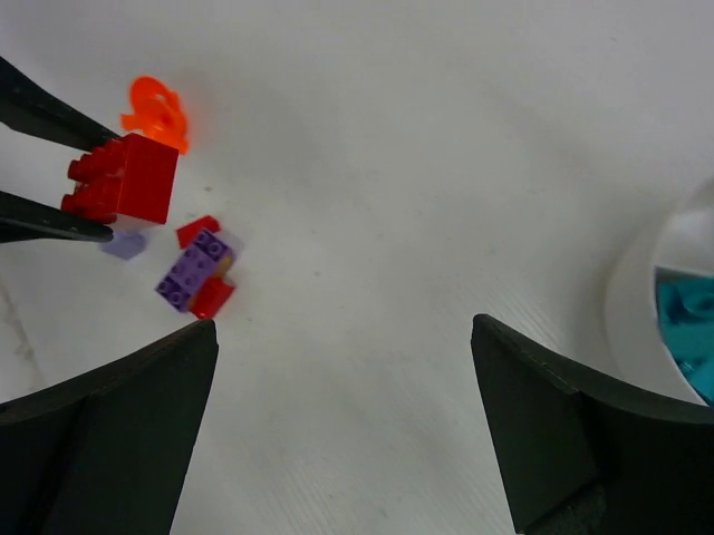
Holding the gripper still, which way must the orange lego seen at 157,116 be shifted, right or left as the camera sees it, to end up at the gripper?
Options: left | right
right
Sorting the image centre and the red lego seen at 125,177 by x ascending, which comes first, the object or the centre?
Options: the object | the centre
the object
